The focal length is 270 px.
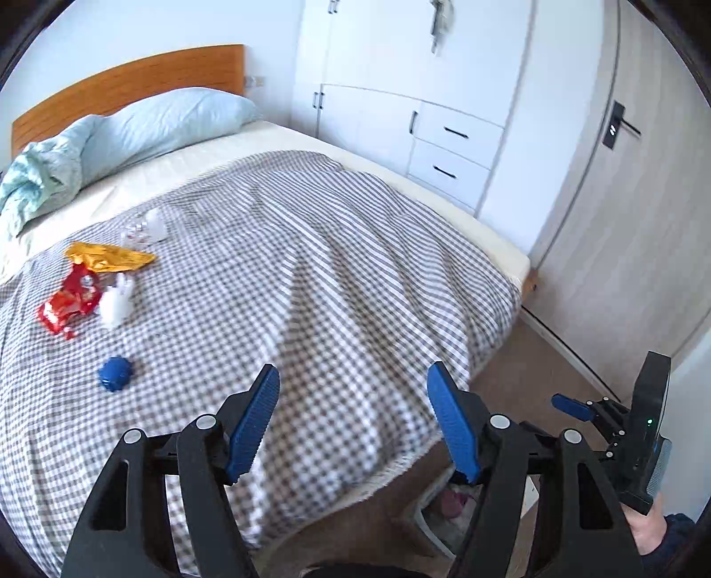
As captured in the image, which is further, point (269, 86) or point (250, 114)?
point (269, 86)

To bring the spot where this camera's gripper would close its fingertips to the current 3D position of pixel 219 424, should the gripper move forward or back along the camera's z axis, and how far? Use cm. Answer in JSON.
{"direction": "back", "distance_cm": 5.9}

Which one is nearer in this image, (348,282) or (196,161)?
(348,282)

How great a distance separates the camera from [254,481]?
20.2cm

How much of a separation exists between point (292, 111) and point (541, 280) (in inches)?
83.45

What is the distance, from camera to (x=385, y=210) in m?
0.619

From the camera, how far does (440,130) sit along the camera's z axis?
1.046 metres

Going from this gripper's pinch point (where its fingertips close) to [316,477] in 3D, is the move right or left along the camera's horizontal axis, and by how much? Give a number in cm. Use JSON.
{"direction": "left", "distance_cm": 3.5}

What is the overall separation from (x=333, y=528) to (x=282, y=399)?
51.6 cm

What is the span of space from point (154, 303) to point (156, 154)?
0.990 m

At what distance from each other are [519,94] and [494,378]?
1.120m

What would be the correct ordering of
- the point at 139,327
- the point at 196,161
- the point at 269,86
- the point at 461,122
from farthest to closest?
the point at 269,86, the point at 461,122, the point at 196,161, the point at 139,327

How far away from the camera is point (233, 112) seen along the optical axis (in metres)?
0.977

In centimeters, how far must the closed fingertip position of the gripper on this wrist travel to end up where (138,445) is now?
10.0

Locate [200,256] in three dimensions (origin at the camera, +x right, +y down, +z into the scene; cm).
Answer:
(-27.3, -7.6, 43.6)

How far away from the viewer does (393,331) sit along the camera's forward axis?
375 millimetres

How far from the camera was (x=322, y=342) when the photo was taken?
34.5 centimetres

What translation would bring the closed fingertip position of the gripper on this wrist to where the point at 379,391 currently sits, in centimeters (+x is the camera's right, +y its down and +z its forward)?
(3.1, 6.6, 15.8)

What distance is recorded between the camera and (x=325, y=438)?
257mm

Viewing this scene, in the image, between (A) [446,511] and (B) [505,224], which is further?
(B) [505,224]

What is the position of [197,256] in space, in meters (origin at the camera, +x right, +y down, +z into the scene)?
(-0.277, -0.077, 0.436)

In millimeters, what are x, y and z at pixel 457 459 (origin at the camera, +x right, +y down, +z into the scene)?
(37, 55, 78)

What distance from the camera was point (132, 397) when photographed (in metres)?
0.231

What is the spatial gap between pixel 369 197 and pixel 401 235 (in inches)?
6.50

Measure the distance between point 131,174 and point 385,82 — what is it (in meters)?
1.297

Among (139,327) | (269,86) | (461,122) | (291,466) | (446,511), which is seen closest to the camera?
(291,466)

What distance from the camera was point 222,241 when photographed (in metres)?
0.475
